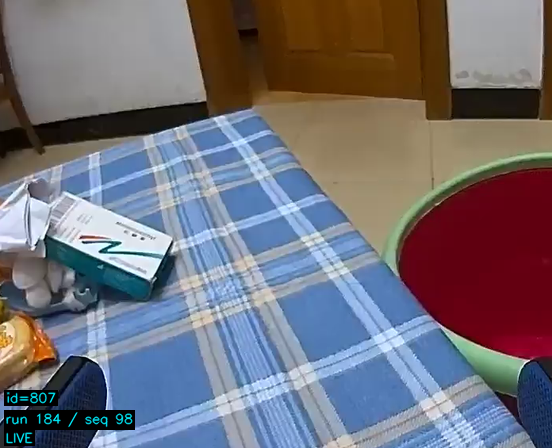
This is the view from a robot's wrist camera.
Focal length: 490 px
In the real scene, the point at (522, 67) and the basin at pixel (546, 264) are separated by 1.45 m, point to point.
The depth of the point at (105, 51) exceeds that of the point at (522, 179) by 1.59 m.
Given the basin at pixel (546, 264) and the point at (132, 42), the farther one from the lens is the point at (132, 42).
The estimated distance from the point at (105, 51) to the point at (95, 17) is 0.17 m.
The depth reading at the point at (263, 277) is 0.30 m.
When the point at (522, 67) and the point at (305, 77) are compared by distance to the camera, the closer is the point at (522, 67).
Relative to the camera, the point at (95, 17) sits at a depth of 1.90 m.
